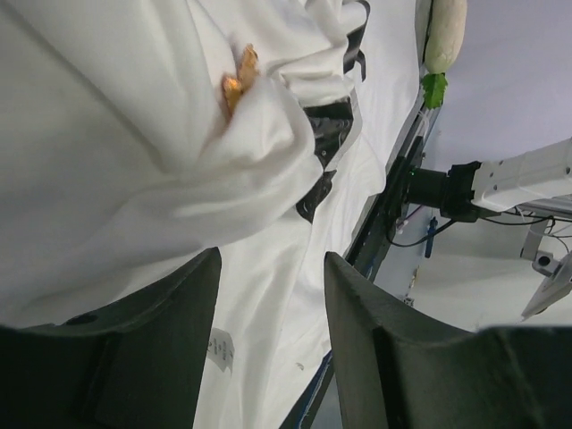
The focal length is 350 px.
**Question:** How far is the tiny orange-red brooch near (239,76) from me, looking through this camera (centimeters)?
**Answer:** 17.4cm

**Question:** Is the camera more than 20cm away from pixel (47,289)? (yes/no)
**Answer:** no

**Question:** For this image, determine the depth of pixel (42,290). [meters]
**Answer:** 0.121m

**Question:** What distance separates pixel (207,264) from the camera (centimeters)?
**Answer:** 12.8cm

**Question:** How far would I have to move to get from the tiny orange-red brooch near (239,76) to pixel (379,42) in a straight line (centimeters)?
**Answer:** 24.2cm

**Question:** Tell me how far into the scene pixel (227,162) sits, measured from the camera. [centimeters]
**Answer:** 16.0cm

